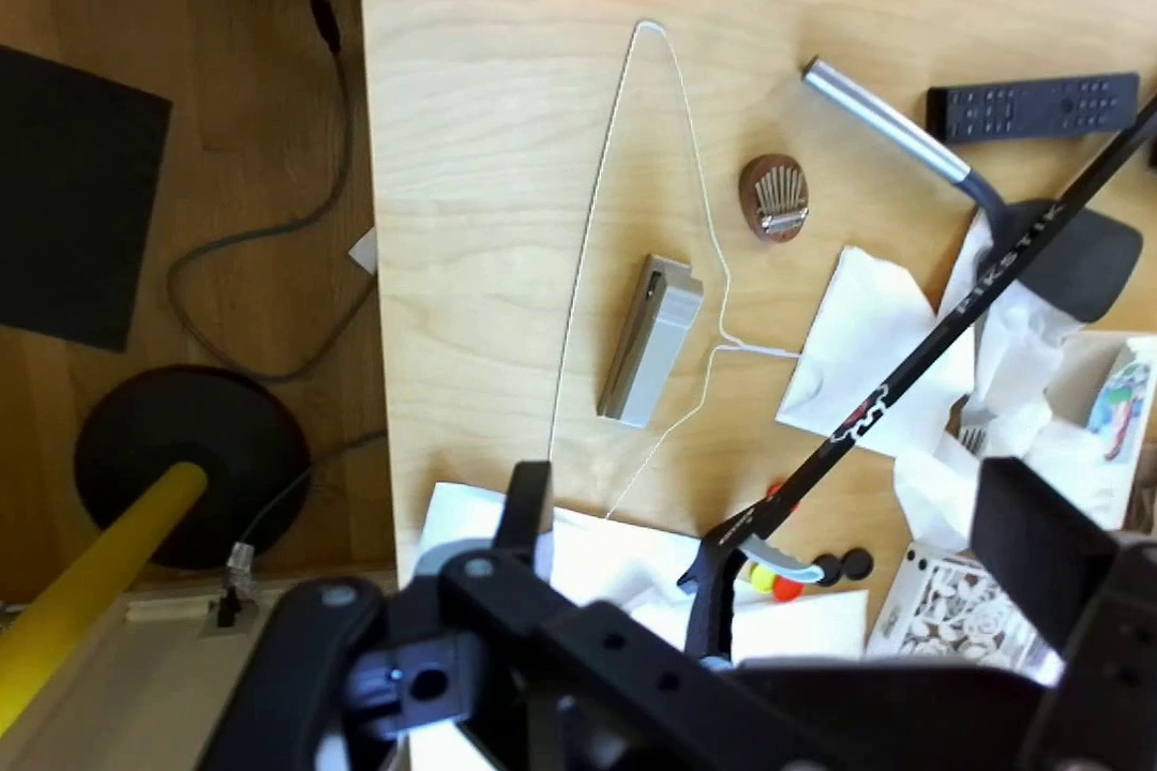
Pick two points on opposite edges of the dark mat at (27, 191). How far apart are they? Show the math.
True size ≈ 40.0 cm
Edges: (2, 325), (52, 61)
Size in pixels = √((52 - 2)² + (325 - 61)²) = 269 px
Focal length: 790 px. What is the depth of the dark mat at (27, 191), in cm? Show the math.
Distance from the camera = focal length · true size / size in pixels = 790 · 40.0 / 269 = 117.5 cm
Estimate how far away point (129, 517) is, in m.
1.098
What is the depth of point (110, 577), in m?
0.974
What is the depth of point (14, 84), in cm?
112.7
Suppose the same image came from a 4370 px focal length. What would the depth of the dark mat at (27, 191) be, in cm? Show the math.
Distance from the camera = focal length · true size / size in pixels = 4370 · 40.0 / 269 = 649.8 cm
